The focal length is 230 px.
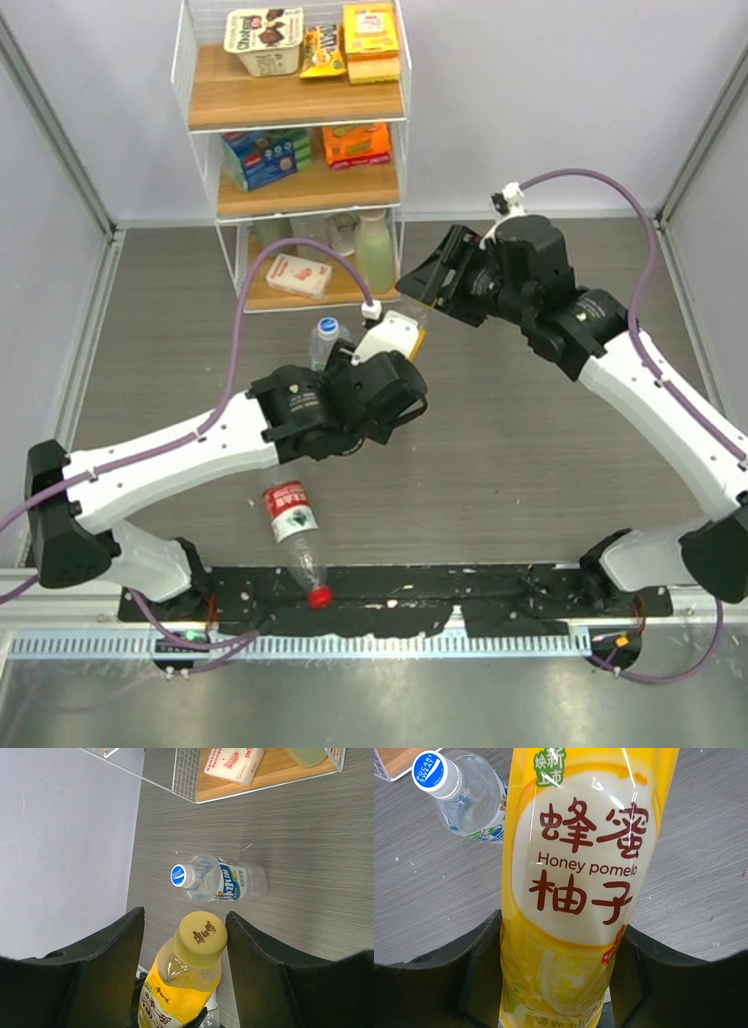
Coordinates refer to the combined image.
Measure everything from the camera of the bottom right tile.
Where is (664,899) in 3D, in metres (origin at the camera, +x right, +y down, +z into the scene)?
(0.149, 0.015, 0.329)

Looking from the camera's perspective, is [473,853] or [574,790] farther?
[473,853]

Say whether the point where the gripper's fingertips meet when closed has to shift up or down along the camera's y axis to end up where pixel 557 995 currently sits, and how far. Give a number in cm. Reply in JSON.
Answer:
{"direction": "down", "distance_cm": 2.4}

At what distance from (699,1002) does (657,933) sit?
1.002 ft

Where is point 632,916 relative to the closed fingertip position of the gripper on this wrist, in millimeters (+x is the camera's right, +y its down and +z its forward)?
(109, 23, 191)

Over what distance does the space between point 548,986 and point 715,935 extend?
32.3 cm

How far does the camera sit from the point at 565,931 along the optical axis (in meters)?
0.078

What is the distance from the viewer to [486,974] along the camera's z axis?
0.098m

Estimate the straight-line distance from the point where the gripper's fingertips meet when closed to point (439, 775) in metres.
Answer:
0.132

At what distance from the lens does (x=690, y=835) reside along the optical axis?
318 mm

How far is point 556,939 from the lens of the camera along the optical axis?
8.0 cm

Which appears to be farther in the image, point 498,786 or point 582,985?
point 498,786

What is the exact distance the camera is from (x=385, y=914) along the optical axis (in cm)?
41.5

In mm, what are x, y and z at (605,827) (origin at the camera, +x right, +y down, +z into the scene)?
(13, -18, 65)

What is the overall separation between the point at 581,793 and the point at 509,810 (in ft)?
0.080

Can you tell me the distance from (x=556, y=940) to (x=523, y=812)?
1.70 inches

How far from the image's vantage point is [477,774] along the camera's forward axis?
0.640ft

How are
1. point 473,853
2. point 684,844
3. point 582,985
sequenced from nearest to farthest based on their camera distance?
point 582,985 → point 684,844 → point 473,853

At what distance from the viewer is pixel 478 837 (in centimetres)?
23.6

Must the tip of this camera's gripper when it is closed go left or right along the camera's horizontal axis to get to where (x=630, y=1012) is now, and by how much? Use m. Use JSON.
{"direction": "right", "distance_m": 0.030}

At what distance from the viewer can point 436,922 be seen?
0.397m

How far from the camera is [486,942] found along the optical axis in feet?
0.320

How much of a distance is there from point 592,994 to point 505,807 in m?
0.190

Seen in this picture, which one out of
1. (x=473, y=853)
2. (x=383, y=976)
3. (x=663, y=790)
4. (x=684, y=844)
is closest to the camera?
(x=383, y=976)

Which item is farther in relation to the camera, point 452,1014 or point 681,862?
point 681,862

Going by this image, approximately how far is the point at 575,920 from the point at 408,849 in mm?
429

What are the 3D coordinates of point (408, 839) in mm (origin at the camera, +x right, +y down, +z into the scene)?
(-267, -86, 396)
